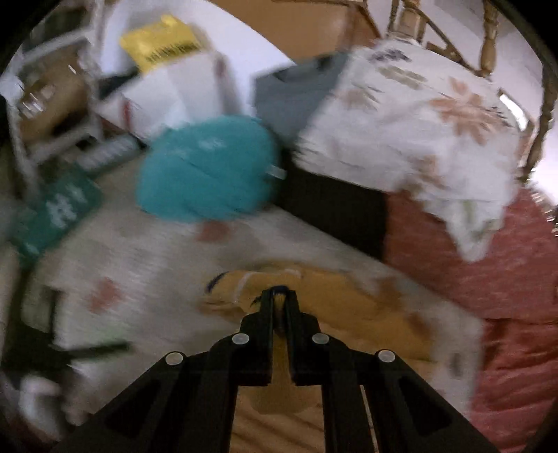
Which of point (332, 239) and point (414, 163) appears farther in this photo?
point (332, 239)

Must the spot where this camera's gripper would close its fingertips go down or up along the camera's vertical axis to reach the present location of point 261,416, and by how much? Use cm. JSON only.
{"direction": "down", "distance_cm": 24.8}

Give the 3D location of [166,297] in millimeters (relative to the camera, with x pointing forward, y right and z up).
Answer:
(388, -225, -123)

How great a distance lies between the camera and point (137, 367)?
276 mm

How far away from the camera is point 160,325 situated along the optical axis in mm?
346

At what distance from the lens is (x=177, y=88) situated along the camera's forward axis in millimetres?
446

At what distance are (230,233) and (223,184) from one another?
4.78 inches

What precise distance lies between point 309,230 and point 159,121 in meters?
0.55

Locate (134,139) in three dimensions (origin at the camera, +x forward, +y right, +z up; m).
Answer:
(0.530, -0.460, 0.319)

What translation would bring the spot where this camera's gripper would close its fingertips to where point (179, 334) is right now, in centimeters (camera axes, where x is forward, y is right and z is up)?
(21.5, -18.3, -14.5)

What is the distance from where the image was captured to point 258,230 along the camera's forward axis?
1.770 feet

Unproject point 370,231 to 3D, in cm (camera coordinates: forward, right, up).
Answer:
(52.5, 24.8, 1.6)

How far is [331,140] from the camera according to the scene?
36.6 centimetres

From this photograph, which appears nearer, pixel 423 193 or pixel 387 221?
pixel 423 193

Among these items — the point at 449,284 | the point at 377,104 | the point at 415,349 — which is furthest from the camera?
the point at 449,284

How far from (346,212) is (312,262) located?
16.3cm

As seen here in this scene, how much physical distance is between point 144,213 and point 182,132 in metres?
0.24

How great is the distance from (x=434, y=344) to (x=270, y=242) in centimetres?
49.6

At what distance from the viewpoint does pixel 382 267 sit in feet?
1.69

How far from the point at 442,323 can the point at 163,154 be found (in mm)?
845

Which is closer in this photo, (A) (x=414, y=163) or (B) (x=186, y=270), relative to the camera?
(A) (x=414, y=163)

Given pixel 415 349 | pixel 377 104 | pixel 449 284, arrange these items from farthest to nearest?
pixel 449 284, pixel 415 349, pixel 377 104

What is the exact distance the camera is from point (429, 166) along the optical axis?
0.962 ft

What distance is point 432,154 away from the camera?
0.917ft

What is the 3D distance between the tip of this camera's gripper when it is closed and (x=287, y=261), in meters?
0.36

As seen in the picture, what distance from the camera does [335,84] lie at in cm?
37.9

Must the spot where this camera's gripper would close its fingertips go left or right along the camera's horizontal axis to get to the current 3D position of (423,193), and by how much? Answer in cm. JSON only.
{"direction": "right", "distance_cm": 27.0}
